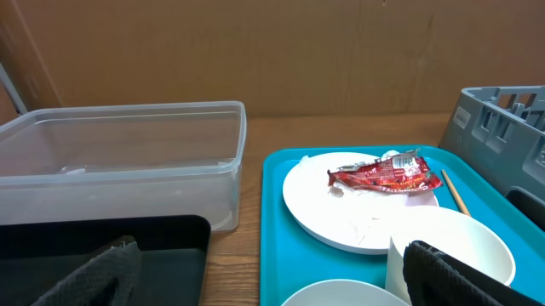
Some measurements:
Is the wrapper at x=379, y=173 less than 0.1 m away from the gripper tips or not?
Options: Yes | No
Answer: No
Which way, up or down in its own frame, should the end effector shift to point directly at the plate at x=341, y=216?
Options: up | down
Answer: down
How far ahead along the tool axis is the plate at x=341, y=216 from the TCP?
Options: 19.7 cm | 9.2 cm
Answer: 19.7 cm
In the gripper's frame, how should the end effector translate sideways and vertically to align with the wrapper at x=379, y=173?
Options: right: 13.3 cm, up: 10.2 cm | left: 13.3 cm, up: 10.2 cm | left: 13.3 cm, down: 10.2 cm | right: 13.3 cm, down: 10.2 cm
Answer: right: 13.3 cm, down: 10.2 cm
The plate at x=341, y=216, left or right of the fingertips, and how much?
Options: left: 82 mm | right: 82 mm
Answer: right: 82 mm
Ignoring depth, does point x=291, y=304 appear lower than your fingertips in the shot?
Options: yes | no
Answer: yes
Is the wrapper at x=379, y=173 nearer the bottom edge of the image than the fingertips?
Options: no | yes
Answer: no
